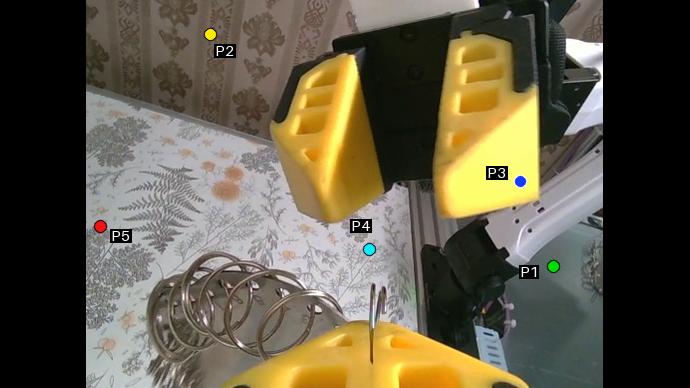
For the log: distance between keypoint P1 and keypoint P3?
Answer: 71.2 cm
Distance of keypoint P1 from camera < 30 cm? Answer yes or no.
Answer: no
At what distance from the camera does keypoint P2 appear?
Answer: 65.1 cm
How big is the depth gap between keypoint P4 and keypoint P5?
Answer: 11.0 cm
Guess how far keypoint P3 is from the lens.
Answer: 10.2 cm
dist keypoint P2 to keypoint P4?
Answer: 43.8 cm
